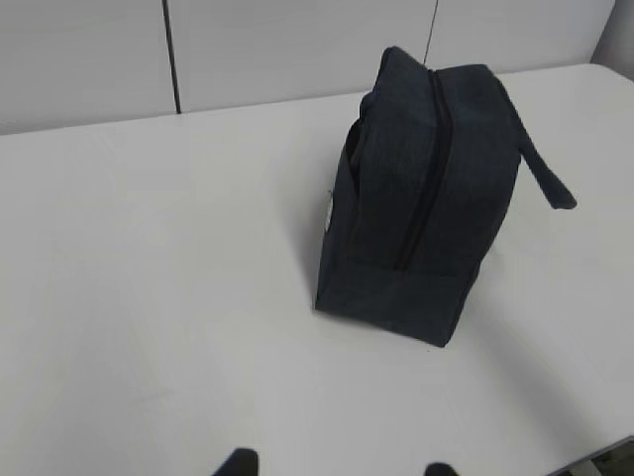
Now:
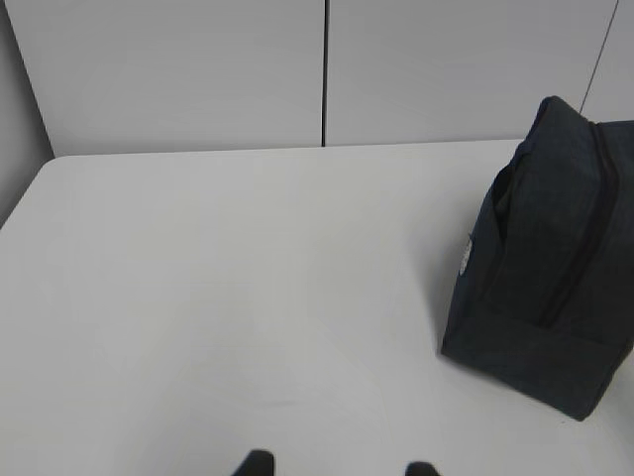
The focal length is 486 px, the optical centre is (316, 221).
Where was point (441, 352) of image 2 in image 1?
[315, 307]
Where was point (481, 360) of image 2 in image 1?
[352, 308]
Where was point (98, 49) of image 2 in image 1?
out of view
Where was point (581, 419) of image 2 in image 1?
[442, 346]
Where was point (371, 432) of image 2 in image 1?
[255, 399]
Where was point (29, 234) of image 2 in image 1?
out of view
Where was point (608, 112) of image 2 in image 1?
[448, 58]
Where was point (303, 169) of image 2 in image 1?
[158, 140]
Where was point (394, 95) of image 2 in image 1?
[247, 54]
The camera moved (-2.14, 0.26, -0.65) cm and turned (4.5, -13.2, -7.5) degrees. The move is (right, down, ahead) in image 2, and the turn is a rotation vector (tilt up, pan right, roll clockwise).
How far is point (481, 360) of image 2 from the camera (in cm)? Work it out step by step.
In image 1: (352, 308)
Lens distortion: small
Corrected for the turn = (352, 308) rotated by (-4.5, 13.2, 7.5) degrees = (455, 365)
Parallax in x = 455 − 481 = -26 px
Pixels from centre = 455 − 316 = 139 px
Depth = (focal length × move right − pixels from centre × move ahead) ÷ parallax = (486 × (-2.14) − 139 × (-0.65)) ÷ (-26) = (-1040.04 − (-90.35)) ÷ (-26) = -949.69 ÷ (-26) = 36.5 cm
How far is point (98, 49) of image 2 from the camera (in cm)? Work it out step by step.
In image 1: out of view, so can't triangulate
Estimated depth ≈ 58.2 cm
